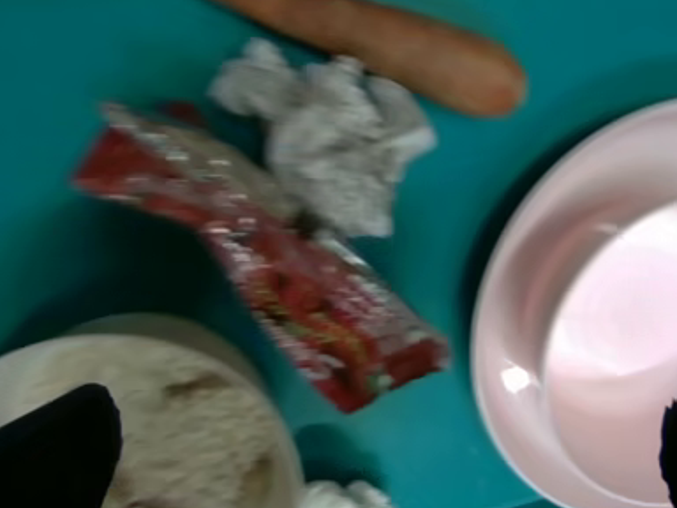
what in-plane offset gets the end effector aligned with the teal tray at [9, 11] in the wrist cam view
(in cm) left by 12.8cm, up by 5.0cm
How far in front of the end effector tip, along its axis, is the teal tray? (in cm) 13.0cm
